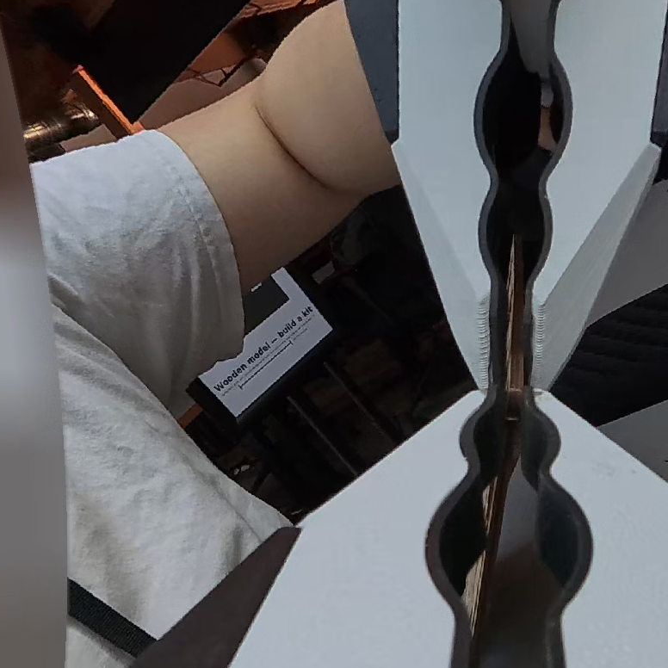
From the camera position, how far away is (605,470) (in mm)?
98

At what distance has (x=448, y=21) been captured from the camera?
173mm

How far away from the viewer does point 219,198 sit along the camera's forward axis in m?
0.452

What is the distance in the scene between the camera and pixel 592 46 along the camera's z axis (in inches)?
6.24

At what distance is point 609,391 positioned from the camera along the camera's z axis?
38.2 cm

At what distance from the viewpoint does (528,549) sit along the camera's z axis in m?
0.331
